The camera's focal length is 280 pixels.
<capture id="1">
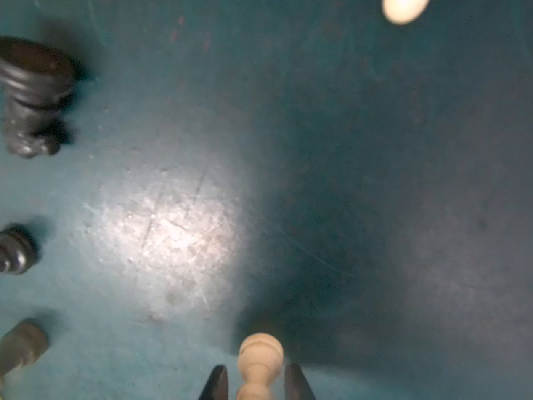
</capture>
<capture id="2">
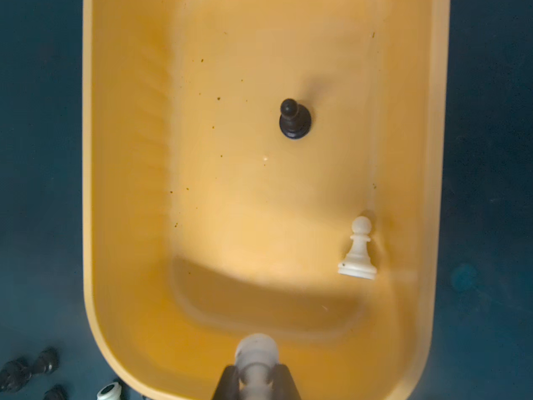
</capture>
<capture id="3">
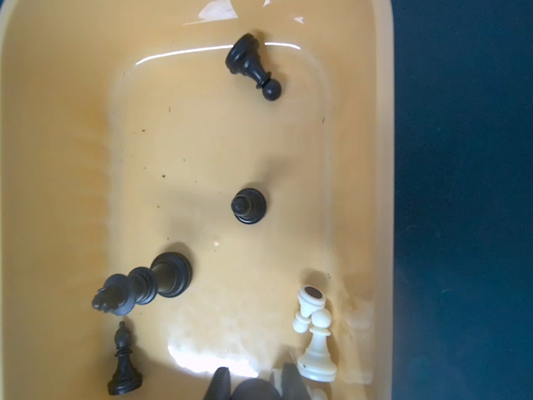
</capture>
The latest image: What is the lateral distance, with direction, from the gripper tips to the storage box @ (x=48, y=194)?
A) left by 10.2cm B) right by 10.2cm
A
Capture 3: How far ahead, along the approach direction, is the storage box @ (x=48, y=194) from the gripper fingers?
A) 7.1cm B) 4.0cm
A
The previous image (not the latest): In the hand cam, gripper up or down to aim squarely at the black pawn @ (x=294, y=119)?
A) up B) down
A
